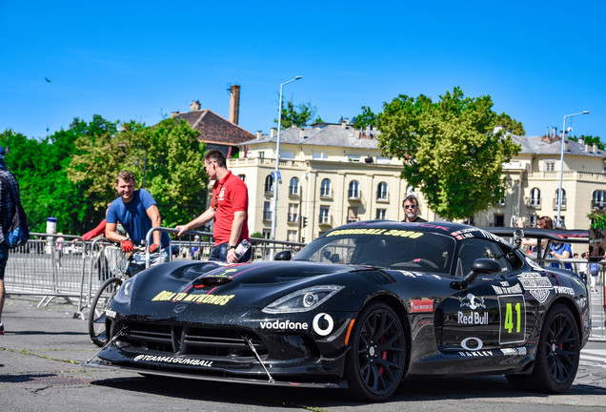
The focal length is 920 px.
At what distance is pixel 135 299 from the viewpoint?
20.5 feet

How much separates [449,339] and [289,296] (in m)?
1.46

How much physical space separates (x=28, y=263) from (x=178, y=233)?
13.9 ft

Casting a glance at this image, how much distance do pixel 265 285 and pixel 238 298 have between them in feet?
0.81

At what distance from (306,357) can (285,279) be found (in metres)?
0.62

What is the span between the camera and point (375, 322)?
6031 mm

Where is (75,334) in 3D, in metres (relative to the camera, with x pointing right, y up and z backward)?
(-2.60, -1.47, -10.48)

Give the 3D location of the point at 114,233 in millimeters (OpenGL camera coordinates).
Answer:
(-2173, -314, -10578)

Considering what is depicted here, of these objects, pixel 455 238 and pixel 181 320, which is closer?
pixel 181 320

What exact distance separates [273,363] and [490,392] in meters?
2.44

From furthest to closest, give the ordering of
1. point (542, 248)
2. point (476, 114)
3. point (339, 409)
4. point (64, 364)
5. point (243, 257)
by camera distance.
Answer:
point (476, 114) → point (542, 248) → point (243, 257) → point (64, 364) → point (339, 409)

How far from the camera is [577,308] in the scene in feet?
26.7

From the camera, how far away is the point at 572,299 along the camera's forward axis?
806 cm

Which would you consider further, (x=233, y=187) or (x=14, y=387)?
(x=233, y=187)

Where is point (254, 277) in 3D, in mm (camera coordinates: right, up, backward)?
(-324, -478, -6164)

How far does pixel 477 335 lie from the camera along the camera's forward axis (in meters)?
6.91

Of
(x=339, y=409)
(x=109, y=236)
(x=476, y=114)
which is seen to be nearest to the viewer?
(x=339, y=409)

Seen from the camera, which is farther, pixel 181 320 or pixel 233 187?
pixel 233 187

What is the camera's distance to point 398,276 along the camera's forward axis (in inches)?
254

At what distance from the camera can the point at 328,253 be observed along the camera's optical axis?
292 inches

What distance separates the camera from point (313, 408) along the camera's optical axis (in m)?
5.59

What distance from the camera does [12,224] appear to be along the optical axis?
899 cm

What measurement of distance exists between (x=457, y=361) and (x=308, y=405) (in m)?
1.46
